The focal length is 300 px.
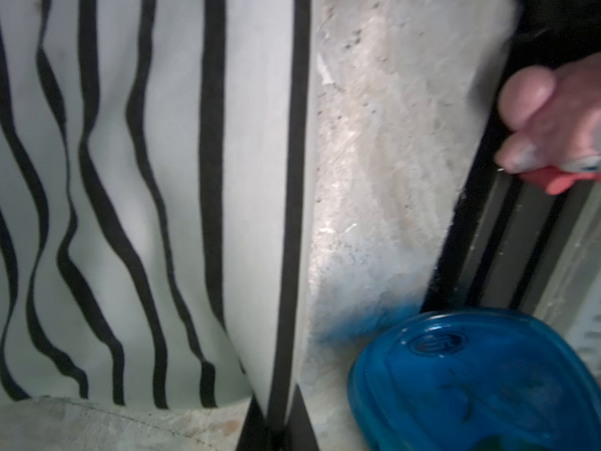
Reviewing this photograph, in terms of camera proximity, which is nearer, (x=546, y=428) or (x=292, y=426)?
(x=292, y=426)

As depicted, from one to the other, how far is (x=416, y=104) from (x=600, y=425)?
0.123 metres

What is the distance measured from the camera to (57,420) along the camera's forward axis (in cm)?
14.0

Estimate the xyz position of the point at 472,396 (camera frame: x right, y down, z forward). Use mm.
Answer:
(68, 64, 127)

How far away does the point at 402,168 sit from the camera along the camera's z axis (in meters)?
0.138

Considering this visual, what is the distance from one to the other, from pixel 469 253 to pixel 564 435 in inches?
2.91

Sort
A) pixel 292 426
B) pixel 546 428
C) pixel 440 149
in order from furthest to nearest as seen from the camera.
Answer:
pixel 440 149, pixel 546 428, pixel 292 426

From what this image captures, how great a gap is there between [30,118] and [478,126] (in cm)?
17.6

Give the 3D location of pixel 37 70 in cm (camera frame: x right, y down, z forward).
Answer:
(-8.4, -4.6, 8.7)

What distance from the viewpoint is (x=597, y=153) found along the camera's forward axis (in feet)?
0.392

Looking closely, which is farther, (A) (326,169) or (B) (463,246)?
(B) (463,246)

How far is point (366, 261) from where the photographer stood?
150 mm

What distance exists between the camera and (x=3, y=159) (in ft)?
0.308

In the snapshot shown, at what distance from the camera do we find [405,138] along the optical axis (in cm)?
13.4

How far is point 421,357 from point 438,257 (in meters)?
0.047

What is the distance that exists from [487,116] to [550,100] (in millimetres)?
22

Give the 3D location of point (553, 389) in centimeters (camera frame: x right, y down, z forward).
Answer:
(9.3, 5.7, 12.0)

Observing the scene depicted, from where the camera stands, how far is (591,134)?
0.117 metres

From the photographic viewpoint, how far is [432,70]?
0.128 metres

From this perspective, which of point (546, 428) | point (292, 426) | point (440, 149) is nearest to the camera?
point (292, 426)

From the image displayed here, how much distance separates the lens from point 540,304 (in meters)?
0.182

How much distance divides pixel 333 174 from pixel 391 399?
9.2 centimetres
